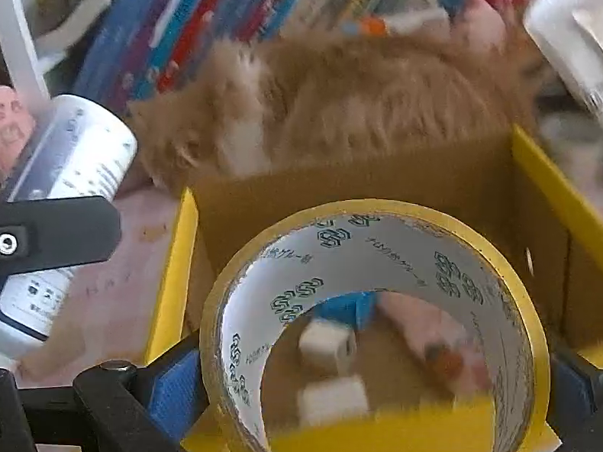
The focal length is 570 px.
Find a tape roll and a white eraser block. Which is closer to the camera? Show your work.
Tape roll: at (351, 246), depth ≈ 13.7 cm
White eraser block: at (330, 401), depth ≈ 31.6 cm
Compare the depths: 13.7 < 31.6
Closer: tape roll
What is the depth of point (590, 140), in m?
0.529
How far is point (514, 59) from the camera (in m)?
0.692
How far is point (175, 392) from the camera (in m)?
0.099
